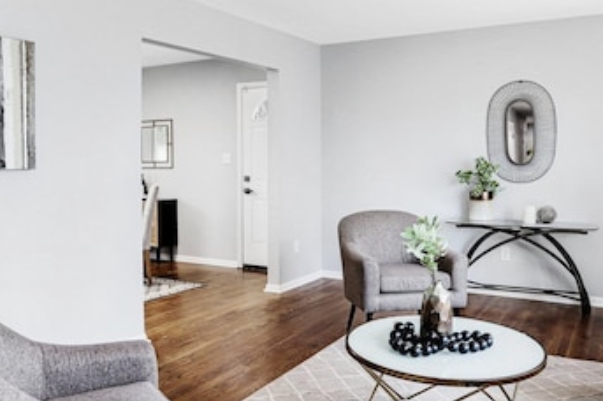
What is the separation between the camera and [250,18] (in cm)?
504

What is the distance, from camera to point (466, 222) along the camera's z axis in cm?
552

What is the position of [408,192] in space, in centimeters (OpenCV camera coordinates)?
(102, -9, 603)

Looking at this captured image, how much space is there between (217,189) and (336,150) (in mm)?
1627

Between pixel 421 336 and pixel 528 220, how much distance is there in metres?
2.93

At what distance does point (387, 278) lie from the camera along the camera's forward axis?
4215 millimetres

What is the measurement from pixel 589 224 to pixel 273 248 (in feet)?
8.86

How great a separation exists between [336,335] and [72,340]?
1.82m

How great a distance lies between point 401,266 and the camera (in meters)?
4.48

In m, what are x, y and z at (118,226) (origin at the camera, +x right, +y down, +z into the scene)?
(-1.16, 0.16, 3.78)

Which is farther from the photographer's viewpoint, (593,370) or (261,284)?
(261,284)

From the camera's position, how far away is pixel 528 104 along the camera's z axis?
5.50 meters

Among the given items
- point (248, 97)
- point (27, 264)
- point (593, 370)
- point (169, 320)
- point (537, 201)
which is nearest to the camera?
point (27, 264)

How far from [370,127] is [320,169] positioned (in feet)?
2.28

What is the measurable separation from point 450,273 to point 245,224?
126 inches

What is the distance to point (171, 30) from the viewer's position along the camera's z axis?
4.17 metres

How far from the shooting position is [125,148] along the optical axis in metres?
3.81

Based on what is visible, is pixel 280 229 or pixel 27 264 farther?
pixel 280 229

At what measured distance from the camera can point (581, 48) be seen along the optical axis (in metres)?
5.30

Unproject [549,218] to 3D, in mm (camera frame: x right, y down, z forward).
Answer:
(2011, 139, 5228)

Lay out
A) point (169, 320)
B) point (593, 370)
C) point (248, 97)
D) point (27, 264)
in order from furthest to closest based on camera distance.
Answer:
point (248, 97), point (169, 320), point (593, 370), point (27, 264)

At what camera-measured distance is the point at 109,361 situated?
7.09 ft

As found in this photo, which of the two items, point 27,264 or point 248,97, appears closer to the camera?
point 27,264
